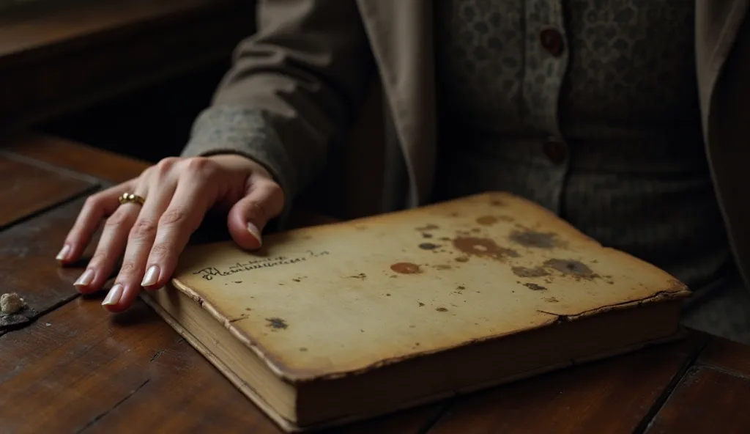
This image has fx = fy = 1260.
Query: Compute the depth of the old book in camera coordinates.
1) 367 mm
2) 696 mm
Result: 2
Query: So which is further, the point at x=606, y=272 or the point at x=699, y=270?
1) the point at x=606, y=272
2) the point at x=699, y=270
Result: 2
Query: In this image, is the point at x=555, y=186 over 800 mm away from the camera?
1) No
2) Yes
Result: 2
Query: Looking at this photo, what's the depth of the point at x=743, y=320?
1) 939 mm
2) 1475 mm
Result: 1
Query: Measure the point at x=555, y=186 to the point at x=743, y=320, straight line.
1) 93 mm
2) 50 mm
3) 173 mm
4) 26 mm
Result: 3
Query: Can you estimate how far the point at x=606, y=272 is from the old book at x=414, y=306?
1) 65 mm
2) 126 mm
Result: 2
